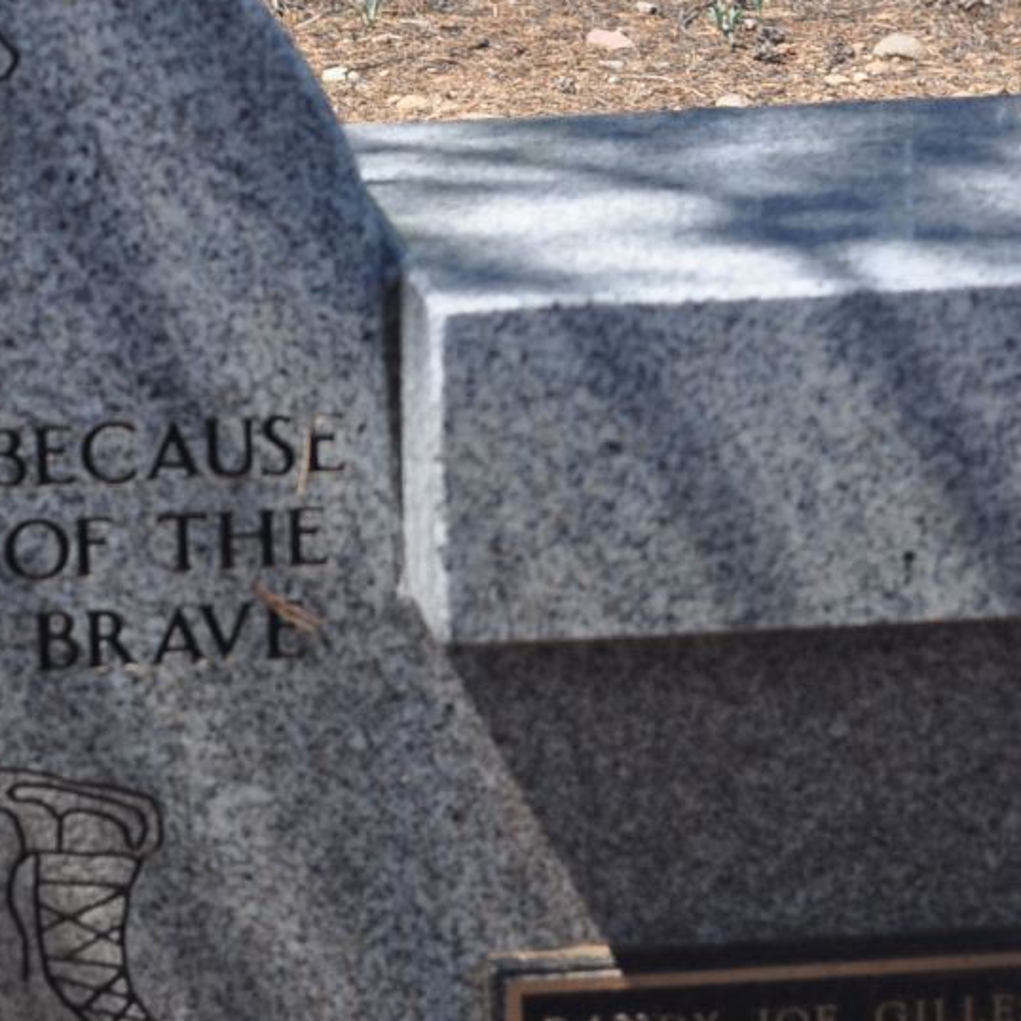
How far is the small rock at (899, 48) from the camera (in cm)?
614.1
